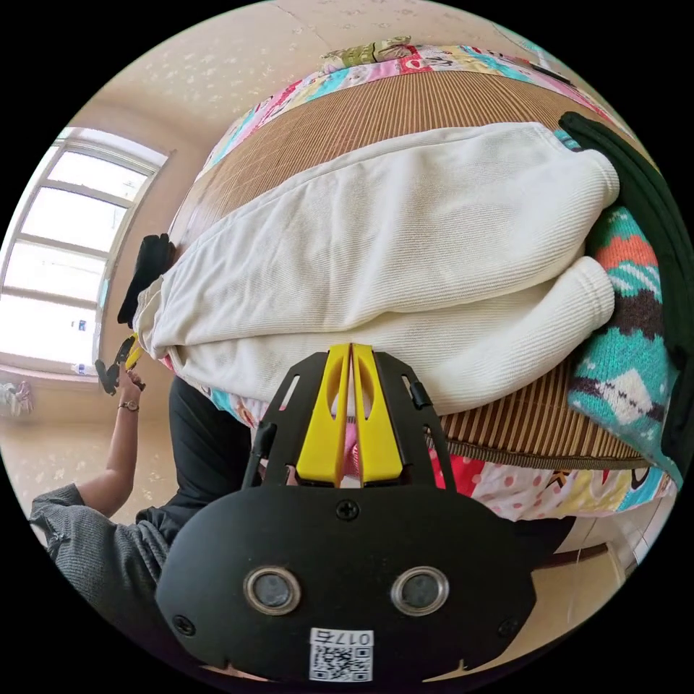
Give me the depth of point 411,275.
0.133 m.
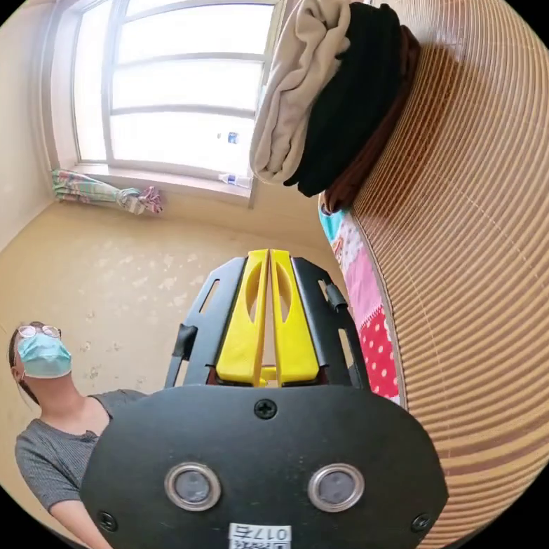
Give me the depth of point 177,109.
1.102 m.
